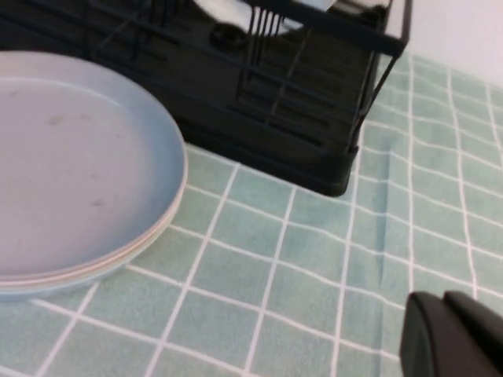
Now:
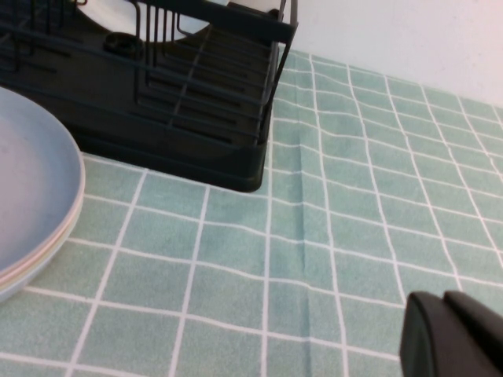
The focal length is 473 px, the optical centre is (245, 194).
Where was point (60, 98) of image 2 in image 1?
[169, 90]
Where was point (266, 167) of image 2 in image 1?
[352, 173]
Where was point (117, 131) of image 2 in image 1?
[216, 126]
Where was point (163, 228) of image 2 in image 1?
[250, 224]
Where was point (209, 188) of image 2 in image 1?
[296, 188]
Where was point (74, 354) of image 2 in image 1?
[164, 332]
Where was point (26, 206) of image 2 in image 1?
[133, 190]
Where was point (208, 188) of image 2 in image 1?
[295, 188]
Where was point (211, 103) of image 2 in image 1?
[306, 102]
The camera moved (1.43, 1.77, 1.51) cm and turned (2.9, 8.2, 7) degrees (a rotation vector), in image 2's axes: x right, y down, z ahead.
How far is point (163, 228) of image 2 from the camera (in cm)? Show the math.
In image 1: (250, 224)
Lens distortion: small
With the camera's turn undone = (250, 224) rotated by (-2.9, -8.2, -7) degrees = (187, 252)
Disparity in x = 187 − 163 = 24 px
Pixels from centre = 187 − 245 = -58 px
Depth = (focal length × move right − pixels from centre × move ahead) ÷ disparity = (473 × 1.43 − (-58) × 1.51) ÷ 24 = (676.39 − (-87.58)) ÷ 24 = 763.97 ÷ 24 = 31.8 cm
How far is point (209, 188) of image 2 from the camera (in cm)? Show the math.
In image 1: (296, 188)
Lens distortion: small
With the camera's turn undone = (296, 188) rotated by (-2.9, -8.2, -7) degrees = (229, 210)
Disparity in y = 210 − 188 = 22 px
Pixels from centre = 210 − 194 = 16 px
Depth = (focal length × move down − pixels from centre × move ahead) ÷ disparity = (473 × 1.77 − 16 × 1.51) ÷ 22 = (837.21 − 24.16) ÷ 22 = 813.05 ÷ 22 = 37.0 cm
